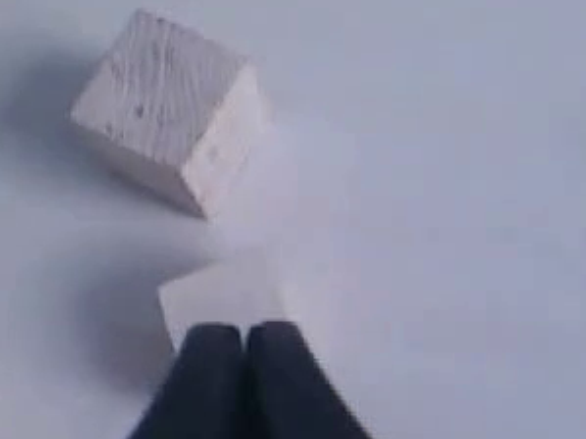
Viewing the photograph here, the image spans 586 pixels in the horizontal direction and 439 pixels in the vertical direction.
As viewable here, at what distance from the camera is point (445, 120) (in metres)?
0.375

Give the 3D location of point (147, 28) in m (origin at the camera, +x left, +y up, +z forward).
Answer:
(0.053, 0.070, 0.348)

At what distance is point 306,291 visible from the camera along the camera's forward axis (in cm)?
36.4

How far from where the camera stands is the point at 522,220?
0.360 m

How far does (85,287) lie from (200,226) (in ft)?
0.167

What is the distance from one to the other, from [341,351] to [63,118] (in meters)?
0.152

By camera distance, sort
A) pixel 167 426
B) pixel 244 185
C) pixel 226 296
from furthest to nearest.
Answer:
pixel 244 185 → pixel 226 296 → pixel 167 426

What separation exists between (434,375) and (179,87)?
0.443 ft

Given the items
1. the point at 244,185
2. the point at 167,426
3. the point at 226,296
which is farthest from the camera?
the point at 244,185

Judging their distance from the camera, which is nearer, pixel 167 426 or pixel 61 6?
pixel 167 426

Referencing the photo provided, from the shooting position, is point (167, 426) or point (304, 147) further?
point (304, 147)

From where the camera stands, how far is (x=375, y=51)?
38.8cm

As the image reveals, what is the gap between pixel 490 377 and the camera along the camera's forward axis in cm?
34.6

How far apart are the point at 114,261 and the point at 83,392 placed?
0.166ft

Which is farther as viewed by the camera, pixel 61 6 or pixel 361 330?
pixel 61 6

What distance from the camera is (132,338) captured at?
0.368 m

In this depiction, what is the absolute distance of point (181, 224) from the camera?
379 millimetres

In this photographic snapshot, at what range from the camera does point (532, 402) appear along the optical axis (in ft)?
1.121

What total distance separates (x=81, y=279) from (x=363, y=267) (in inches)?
4.34

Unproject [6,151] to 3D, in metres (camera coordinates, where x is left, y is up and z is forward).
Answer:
(0.121, 0.028, 0.400)

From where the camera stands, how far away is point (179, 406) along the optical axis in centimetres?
9.6

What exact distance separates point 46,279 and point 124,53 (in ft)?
0.320

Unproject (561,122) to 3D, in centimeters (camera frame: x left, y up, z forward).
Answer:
(-10.0, 3.7, 36.8)
